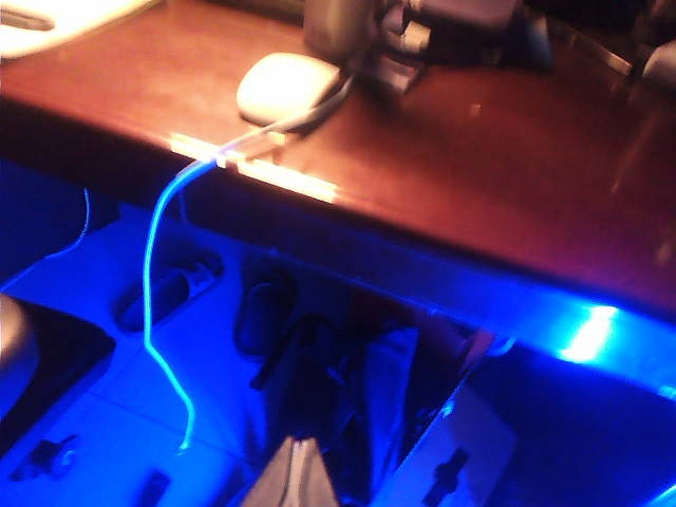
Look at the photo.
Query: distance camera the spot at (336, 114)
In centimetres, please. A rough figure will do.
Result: 38 cm
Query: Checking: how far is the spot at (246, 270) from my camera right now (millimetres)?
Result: 1311 mm
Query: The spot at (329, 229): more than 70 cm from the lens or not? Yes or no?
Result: No
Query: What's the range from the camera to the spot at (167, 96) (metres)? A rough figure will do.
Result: 0.36 m
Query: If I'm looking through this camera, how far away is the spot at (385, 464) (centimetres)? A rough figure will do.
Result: 68 cm
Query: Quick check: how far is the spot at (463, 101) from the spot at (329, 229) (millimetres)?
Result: 206 mm
